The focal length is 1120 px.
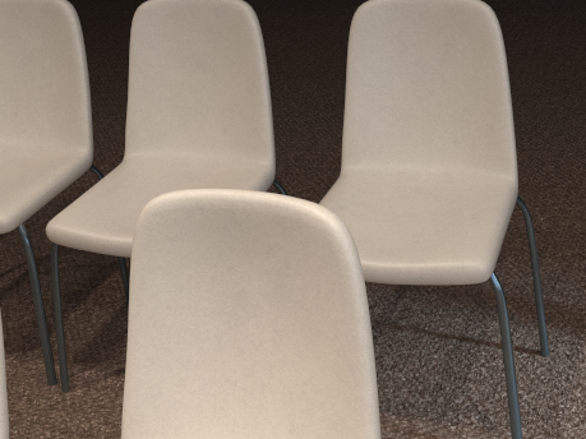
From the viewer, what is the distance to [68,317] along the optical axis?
10.8 ft

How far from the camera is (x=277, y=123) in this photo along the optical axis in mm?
4557

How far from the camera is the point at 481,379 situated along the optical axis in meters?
2.85

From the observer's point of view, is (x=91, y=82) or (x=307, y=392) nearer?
(x=307, y=392)

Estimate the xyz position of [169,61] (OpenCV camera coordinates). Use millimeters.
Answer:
(-332, -415, 2988)

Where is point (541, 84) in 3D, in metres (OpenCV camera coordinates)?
(1.03, -0.55, 4.68)

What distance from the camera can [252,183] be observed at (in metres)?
2.83

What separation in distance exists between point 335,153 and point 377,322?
1198mm

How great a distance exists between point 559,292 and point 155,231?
1.70 metres

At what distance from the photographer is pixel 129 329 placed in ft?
6.01

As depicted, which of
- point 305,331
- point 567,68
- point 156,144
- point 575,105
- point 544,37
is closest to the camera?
point 305,331

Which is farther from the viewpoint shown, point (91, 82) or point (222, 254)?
point (91, 82)

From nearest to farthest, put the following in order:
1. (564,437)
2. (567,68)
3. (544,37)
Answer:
1. (564,437)
2. (567,68)
3. (544,37)

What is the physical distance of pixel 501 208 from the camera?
101 inches

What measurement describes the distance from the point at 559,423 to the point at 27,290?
1.61 metres

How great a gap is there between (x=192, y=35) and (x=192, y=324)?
130 centimetres

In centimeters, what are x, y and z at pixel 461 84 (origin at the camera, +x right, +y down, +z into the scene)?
(41, -32, 272)

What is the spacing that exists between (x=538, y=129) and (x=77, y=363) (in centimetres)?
201

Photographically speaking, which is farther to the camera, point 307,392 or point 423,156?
point 423,156

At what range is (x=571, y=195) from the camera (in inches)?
146

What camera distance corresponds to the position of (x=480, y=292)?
126 inches

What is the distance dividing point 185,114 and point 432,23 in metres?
0.73

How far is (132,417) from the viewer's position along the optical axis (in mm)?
1861
